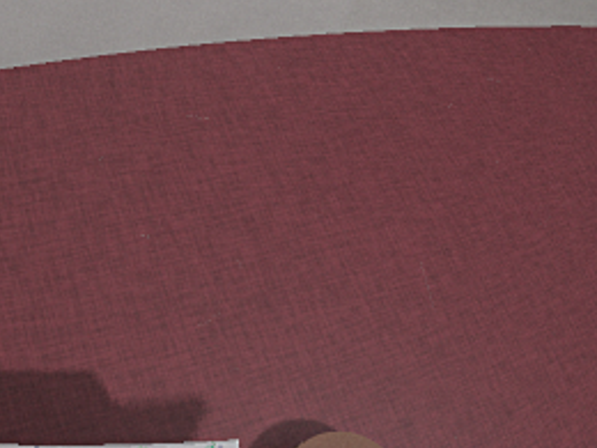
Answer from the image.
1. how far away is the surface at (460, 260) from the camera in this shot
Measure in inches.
Around 12.1 in.
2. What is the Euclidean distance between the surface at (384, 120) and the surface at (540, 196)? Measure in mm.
Around 100 mm.
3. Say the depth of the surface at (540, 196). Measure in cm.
35.1 cm, roughly.
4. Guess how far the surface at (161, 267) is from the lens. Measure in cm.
Looks like 25.3 cm.
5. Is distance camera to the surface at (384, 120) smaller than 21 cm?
no
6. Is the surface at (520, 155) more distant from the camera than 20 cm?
yes
